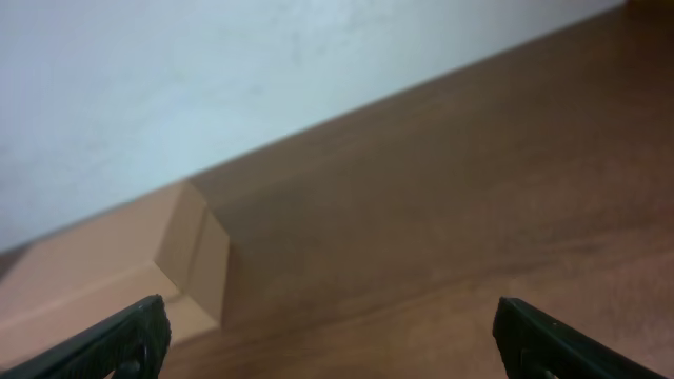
* **left/right shift for the tan cardboard container located at (145, 251):** 16cm left
* **the tan cardboard container located at (145, 251) forward separation from fingertips along the gripper's axis:** 17cm
